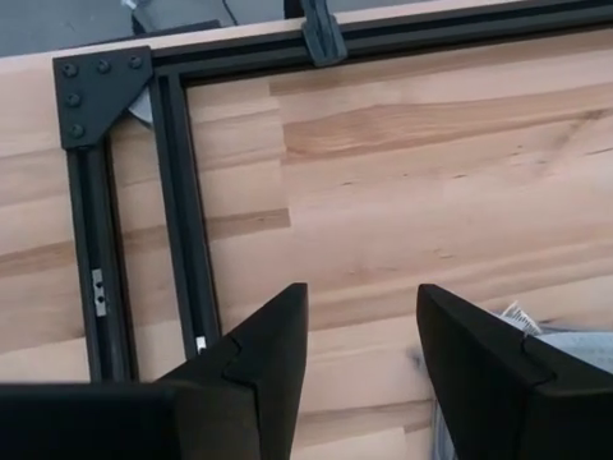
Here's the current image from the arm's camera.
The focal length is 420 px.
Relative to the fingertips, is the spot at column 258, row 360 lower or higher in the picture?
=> Lower
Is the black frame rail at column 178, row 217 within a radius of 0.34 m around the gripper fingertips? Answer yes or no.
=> Yes
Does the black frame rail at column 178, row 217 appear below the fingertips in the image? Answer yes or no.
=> No
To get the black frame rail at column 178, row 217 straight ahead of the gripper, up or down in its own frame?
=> Down
